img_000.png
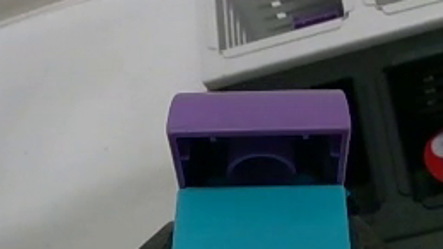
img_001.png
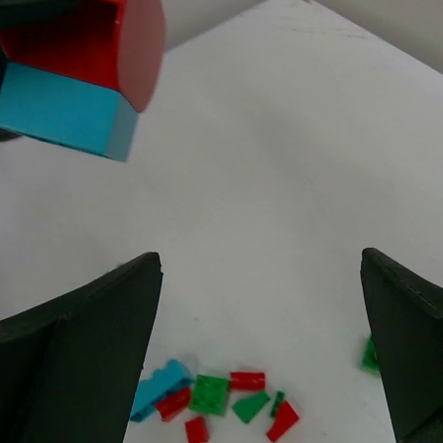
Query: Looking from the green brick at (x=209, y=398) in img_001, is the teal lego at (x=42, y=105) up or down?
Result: Up.
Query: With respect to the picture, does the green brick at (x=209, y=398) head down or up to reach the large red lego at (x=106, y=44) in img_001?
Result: Up.
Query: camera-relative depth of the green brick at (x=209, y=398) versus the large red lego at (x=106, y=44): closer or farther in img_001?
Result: Farther.
